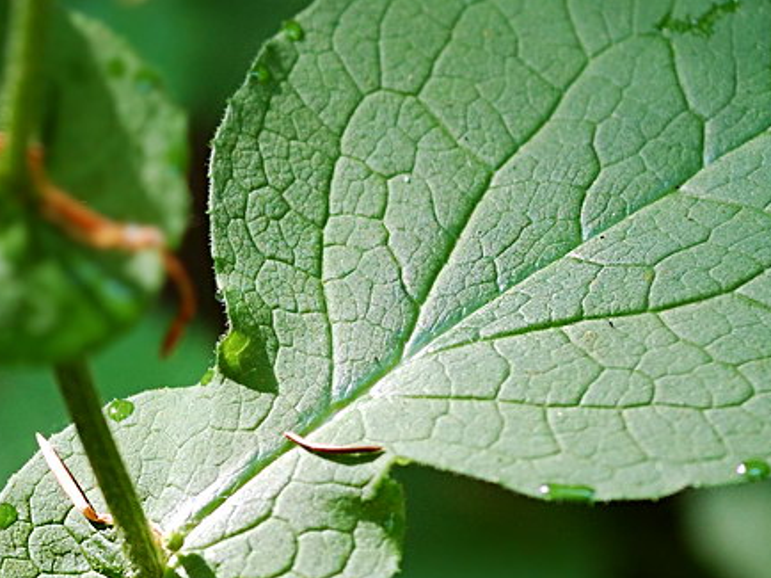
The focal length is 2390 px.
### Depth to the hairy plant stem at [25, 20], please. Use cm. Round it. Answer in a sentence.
The distance between the lens and the hairy plant stem at [25, 20] is 17cm.

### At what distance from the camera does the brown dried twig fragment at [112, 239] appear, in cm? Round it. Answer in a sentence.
Relative to the camera, the brown dried twig fragment at [112, 239] sits at a depth of 18cm.

